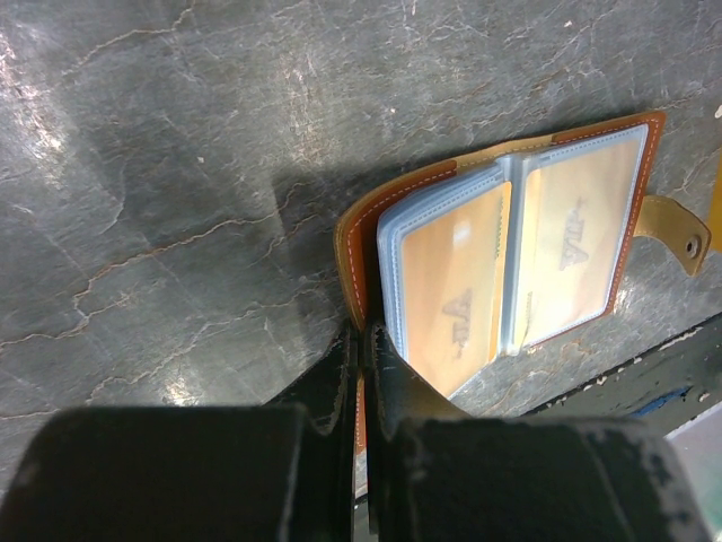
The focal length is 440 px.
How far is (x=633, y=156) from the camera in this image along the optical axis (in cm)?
17.5

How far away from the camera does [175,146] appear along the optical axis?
114 millimetres

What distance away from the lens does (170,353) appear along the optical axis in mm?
140

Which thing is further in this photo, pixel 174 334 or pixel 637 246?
pixel 637 246

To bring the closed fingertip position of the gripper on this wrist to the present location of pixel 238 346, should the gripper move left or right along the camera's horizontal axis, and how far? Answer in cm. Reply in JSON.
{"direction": "left", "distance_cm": 4.2}

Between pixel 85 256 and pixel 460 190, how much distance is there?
109mm

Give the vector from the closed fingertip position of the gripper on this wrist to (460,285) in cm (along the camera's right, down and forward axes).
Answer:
(3.5, -1.5, 0.6)

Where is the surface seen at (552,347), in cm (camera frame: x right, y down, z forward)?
(9.8, 4.0, 23.4)

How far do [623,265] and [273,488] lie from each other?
22.1 centimetres

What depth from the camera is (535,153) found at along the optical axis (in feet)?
0.505

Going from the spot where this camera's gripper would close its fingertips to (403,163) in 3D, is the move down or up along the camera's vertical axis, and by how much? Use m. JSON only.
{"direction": "up", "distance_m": 0.055}

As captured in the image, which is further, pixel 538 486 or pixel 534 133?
pixel 534 133

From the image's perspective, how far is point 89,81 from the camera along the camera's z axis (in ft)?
0.329

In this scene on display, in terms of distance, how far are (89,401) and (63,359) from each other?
0.058 ft

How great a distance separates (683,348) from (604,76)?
0.230m

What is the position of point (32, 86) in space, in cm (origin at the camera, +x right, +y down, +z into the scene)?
(-7.4, -4.1, 9.6)

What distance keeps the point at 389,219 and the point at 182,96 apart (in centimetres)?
6.2

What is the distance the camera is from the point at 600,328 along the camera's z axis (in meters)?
0.247

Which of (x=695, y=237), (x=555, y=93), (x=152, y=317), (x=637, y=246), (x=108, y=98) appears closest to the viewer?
(x=108, y=98)

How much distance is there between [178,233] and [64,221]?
27 mm

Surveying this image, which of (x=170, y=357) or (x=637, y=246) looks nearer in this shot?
(x=170, y=357)

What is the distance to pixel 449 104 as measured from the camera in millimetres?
142

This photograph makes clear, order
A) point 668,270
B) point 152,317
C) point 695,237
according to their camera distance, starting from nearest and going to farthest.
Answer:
point 152,317 → point 695,237 → point 668,270

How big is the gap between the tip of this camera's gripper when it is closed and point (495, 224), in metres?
0.060

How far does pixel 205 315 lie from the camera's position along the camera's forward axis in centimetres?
13.9

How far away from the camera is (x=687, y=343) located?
1.000 feet

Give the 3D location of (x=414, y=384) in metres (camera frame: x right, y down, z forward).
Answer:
(0.010, 0.023, 0.090)
